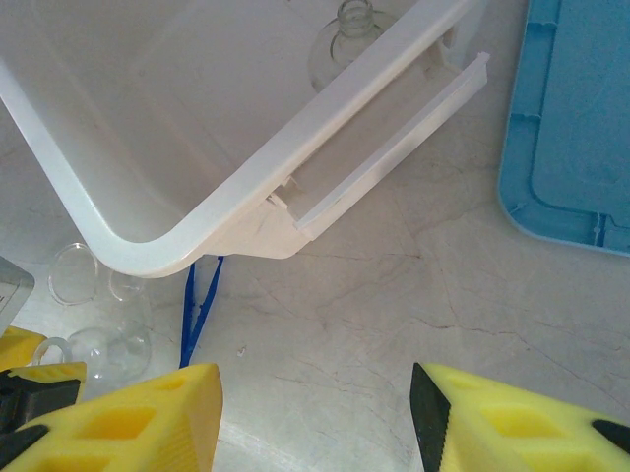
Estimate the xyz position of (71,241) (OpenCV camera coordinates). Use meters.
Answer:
(-0.238, 0.004, 0.382)

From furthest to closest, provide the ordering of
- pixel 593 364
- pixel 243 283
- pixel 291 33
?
pixel 291 33, pixel 243 283, pixel 593 364

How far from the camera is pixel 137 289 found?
35.1 centimetres

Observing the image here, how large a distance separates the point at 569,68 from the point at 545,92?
0.96 inches

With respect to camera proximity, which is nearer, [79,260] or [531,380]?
[531,380]

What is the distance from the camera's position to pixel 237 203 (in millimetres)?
146

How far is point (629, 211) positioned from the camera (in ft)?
0.83

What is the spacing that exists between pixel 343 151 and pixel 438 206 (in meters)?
0.17

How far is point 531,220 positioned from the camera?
0.889 feet

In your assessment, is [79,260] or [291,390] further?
[79,260]

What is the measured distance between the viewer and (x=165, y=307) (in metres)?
0.34

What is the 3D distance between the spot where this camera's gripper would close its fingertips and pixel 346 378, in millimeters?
209

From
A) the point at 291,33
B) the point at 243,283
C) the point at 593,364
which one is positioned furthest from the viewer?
the point at 291,33

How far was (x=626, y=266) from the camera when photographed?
254mm

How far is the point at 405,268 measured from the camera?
29.2cm

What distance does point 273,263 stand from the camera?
0.32m

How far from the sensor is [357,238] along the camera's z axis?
306 millimetres

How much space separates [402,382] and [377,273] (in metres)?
0.08

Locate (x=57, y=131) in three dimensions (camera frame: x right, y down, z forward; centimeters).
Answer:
(-12.3, -5.2, 18.6)

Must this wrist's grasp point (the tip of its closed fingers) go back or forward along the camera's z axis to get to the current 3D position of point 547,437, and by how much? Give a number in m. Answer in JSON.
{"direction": "back", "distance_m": 0.033}

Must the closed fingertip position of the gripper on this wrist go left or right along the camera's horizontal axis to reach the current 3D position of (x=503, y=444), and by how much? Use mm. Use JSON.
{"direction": "right", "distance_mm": 27}

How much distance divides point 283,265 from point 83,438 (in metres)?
0.26

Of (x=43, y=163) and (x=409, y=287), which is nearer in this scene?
(x=43, y=163)

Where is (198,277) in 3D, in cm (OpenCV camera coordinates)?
(-9.7, 3.5, 33.5)

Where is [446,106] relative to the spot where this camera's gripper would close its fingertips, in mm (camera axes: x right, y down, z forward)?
(49, -84, 51)

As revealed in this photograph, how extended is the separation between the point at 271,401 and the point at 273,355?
0.114 ft

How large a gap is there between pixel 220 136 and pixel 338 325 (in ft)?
0.65
